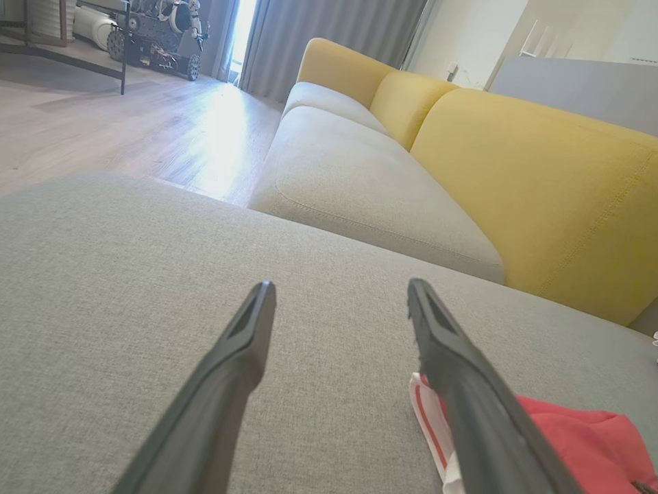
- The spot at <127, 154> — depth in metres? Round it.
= 1.32
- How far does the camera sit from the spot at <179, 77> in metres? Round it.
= 2.85
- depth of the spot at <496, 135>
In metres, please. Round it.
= 0.99
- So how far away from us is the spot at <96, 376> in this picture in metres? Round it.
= 0.19
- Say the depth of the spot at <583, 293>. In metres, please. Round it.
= 0.68
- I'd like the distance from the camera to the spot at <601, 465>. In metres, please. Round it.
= 0.21
